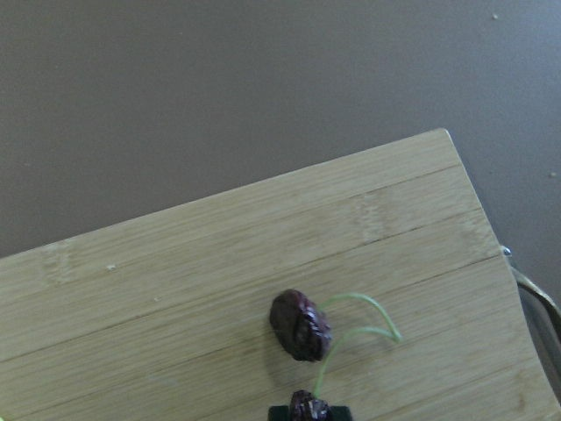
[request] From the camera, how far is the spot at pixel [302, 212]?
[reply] About 182 mm
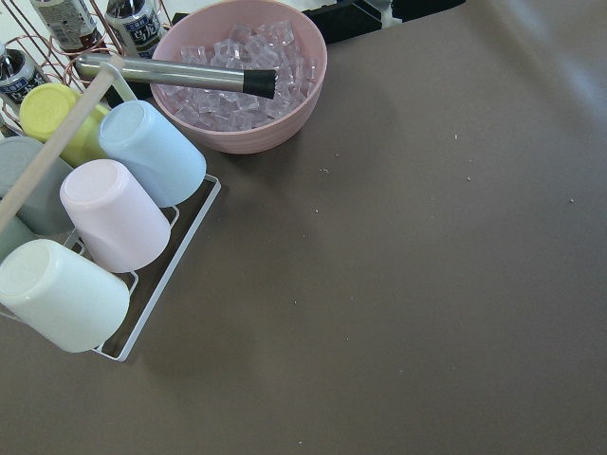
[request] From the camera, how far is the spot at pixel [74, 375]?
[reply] About 452 mm
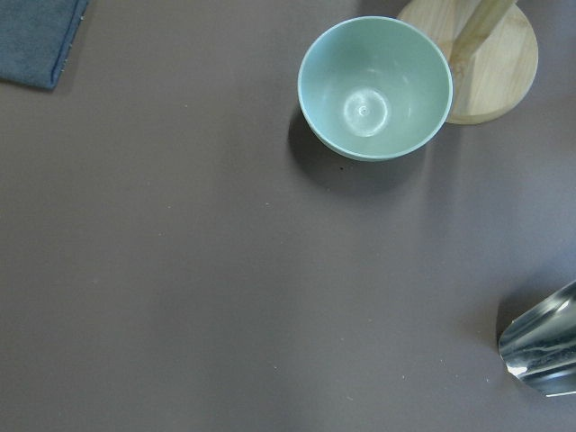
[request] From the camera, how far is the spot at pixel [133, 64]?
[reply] About 430 mm
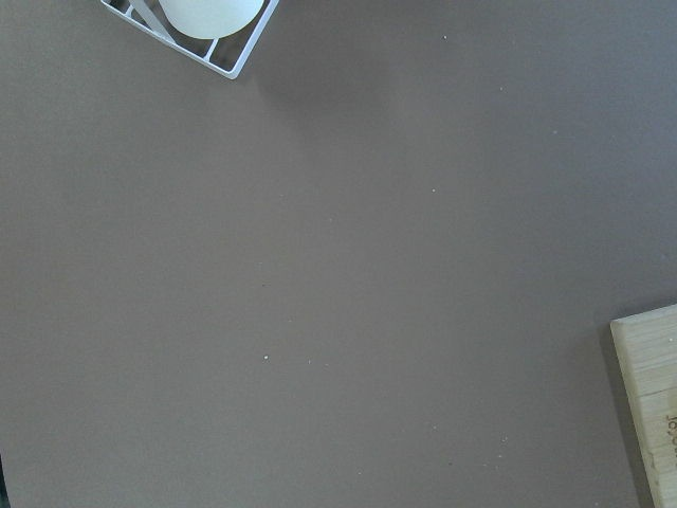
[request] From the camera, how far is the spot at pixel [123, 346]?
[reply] About 423 mm
